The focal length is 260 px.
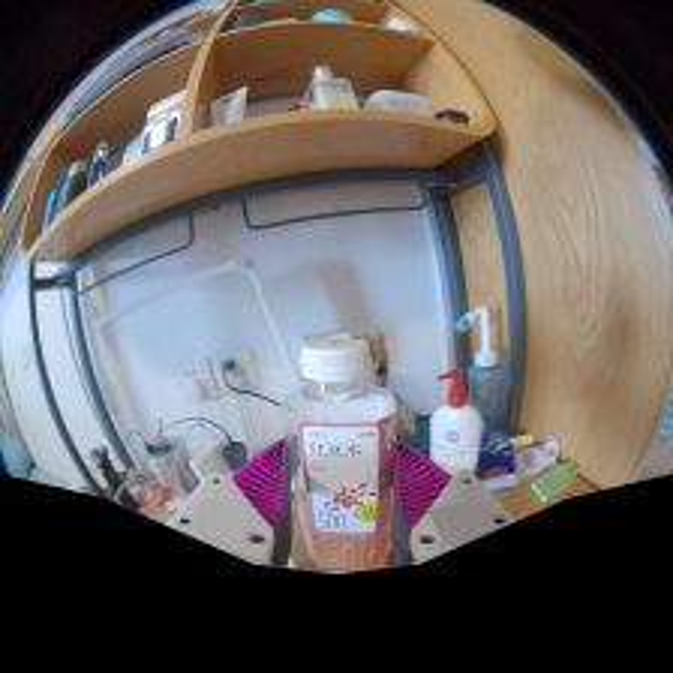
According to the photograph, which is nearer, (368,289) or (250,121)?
(250,121)

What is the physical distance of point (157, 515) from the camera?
31.0 centimetres

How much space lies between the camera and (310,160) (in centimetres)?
29.1

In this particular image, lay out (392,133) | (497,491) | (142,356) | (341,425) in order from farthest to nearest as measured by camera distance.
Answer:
(142,356), (497,491), (392,133), (341,425)

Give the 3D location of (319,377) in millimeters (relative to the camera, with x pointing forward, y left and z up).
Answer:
(116, 8, -18)

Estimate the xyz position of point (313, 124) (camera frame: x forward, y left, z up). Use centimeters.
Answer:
(20.1, 2.4, 21.4)

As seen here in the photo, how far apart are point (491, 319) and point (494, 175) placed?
0.869 feet

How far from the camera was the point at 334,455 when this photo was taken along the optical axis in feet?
0.35

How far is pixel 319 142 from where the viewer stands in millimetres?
244

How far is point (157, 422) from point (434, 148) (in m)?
0.73

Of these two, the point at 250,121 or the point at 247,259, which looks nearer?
the point at 250,121

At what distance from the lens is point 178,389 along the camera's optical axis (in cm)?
46.0

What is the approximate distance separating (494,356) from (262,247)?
0.45 meters

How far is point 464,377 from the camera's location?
1.748 ft

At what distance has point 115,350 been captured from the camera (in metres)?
0.42

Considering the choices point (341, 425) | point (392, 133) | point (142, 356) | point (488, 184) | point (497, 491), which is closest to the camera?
point (341, 425)

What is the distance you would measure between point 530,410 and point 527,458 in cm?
8.8

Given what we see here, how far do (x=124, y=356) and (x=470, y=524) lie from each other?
2.052 feet

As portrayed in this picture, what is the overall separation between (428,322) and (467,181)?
30.5cm

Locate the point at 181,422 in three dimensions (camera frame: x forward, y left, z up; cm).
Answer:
(46.7, 33.2, -18.5)

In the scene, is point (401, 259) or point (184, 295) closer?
point (184, 295)

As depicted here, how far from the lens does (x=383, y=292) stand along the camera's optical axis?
514 millimetres

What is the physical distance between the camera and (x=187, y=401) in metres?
0.47
